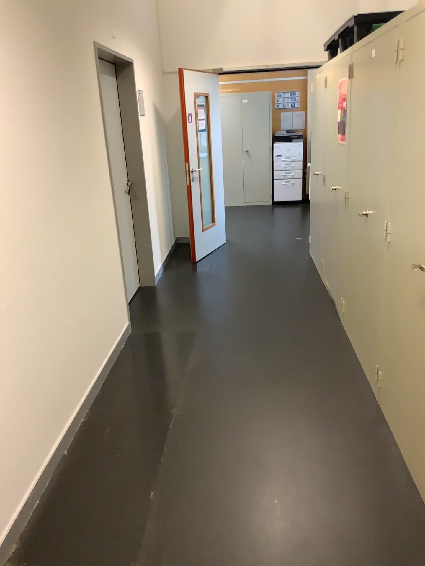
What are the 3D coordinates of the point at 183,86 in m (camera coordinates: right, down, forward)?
(-0.29, -1.96, 4.84)

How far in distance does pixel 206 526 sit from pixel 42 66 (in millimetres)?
2130

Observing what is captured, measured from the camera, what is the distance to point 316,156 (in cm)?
443

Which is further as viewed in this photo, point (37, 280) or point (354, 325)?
point (354, 325)

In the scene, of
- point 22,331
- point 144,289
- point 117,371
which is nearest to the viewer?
point 22,331

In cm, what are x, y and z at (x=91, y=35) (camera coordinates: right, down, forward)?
(-74, -149, 289)

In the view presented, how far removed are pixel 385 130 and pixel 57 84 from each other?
5.34 ft

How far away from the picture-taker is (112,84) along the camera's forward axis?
3922 mm

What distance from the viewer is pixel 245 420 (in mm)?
2486

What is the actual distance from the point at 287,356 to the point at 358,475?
113 centimetres

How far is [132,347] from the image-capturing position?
333 centimetres

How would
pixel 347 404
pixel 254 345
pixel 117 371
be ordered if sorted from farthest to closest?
pixel 254 345, pixel 117 371, pixel 347 404

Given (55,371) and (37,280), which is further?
(55,371)

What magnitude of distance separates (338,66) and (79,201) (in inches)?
81.8

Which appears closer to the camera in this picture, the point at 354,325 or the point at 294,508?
the point at 294,508

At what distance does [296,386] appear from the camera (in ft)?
9.05

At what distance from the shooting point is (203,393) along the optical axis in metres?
2.75

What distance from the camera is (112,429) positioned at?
8.10ft

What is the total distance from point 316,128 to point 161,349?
8.27 feet

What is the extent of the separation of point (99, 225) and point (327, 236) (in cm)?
206

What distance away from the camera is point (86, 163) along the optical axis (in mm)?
2811

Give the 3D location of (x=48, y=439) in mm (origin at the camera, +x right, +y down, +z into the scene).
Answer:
(-762, 765, 2203)

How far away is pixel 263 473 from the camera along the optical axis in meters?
2.10
